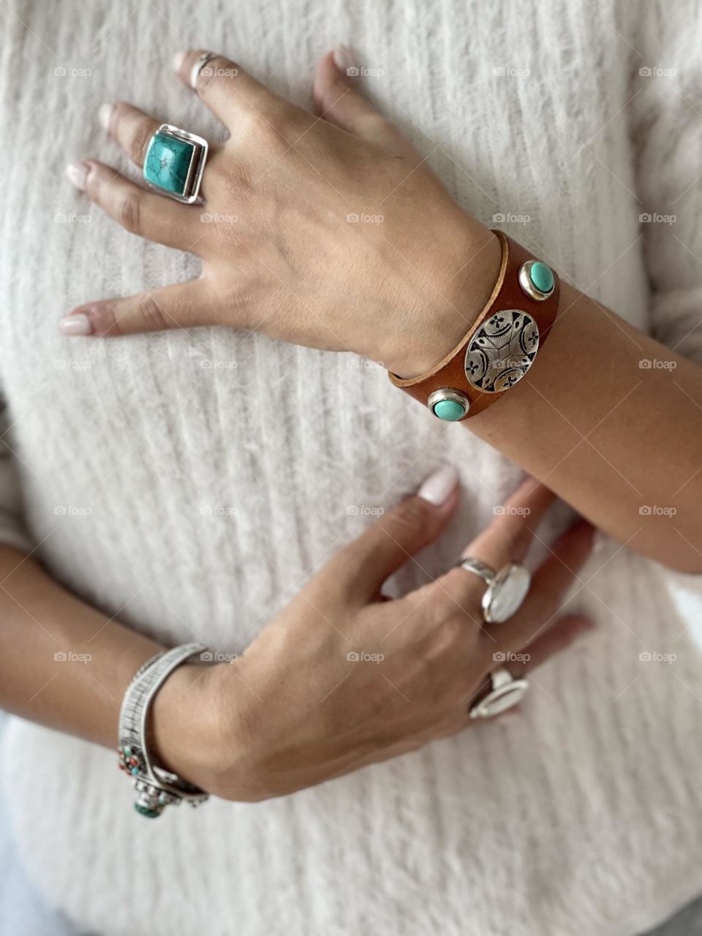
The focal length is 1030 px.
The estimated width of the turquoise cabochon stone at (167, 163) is 19 mm.
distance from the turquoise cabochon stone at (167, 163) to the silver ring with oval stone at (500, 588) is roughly 192 mm
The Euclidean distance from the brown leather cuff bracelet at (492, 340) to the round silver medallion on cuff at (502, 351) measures 5 mm.
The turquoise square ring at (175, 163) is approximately 27 mm in width.
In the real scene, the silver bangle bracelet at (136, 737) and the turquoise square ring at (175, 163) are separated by 210 mm, point to point.
